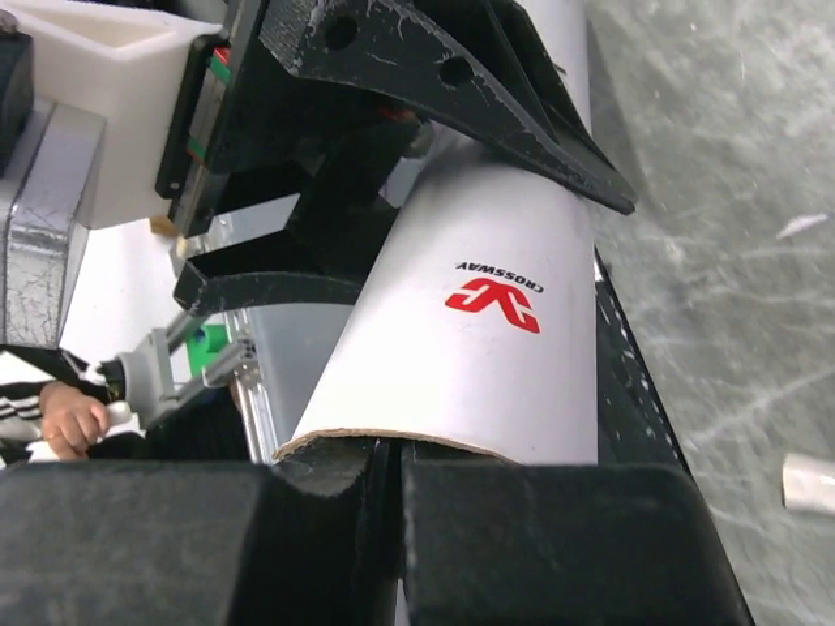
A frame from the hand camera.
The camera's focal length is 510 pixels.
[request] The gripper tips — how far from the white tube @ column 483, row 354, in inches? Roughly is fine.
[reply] about 2 in
